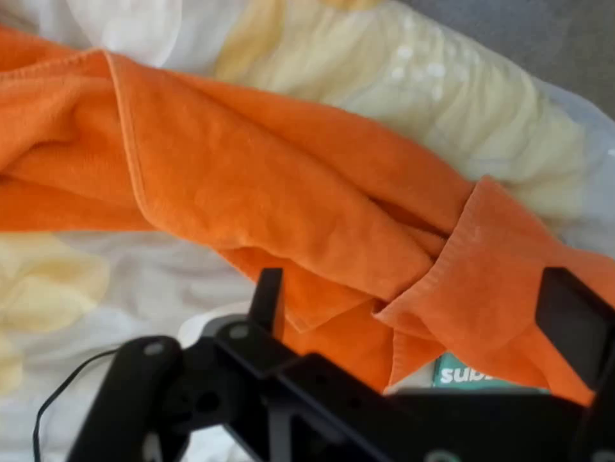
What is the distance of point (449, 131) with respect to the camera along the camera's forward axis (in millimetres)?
452

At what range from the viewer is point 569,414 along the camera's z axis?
88 millimetres

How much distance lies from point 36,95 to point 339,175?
23.2cm

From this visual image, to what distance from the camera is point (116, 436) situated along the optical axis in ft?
0.271

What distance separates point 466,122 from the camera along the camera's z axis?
1.478ft

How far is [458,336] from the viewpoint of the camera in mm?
421

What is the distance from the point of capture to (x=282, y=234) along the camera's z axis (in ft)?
1.220

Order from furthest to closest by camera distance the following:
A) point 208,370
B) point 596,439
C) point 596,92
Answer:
1. point 596,92
2. point 208,370
3. point 596,439

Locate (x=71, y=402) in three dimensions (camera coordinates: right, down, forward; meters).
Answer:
(-0.221, 0.160, 0.447)

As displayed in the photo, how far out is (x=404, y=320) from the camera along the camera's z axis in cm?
44.4

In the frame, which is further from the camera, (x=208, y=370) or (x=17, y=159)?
(x=17, y=159)

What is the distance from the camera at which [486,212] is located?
42.8 centimetres

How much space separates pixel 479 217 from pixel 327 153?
0.150m

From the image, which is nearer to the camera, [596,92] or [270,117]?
[270,117]

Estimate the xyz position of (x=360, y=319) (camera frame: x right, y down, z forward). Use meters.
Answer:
(0.053, 0.087, 0.462)

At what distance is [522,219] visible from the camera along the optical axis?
1.465 feet

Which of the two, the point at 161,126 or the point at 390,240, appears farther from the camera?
the point at 390,240

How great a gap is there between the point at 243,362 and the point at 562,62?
52.87 inches

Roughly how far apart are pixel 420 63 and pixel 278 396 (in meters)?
0.411

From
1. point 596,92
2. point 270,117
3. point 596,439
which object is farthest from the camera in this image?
point 596,92

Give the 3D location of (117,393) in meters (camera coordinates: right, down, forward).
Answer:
(-0.037, 0.032, 0.093)

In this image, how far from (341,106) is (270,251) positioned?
0.505 ft

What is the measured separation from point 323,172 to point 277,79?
0.105 m
